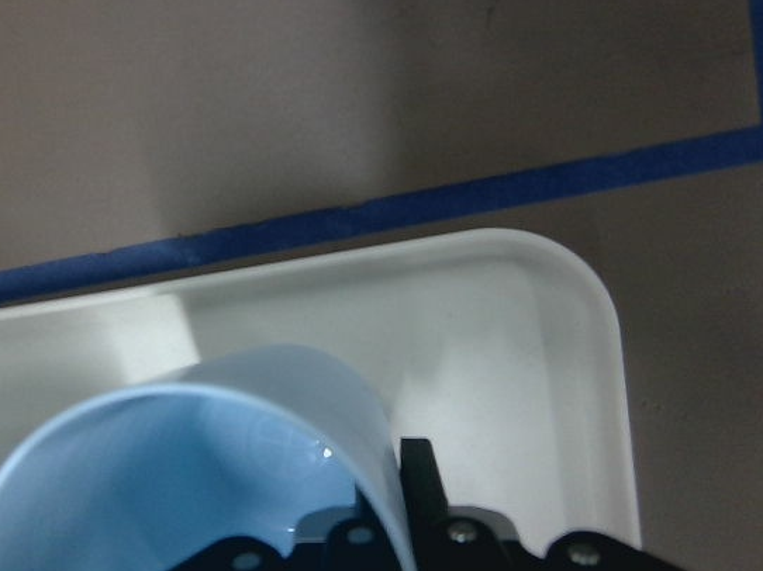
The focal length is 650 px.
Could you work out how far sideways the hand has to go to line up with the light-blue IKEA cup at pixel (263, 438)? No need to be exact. Measured left/right from the fingertips, the light-blue IKEA cup at pixel (263, 438) sits 35 millimetres to the left.
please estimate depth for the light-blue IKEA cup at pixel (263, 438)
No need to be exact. The light-blue IKEA cup at pixel (263, 438) is at a depth of 190 millimetres.
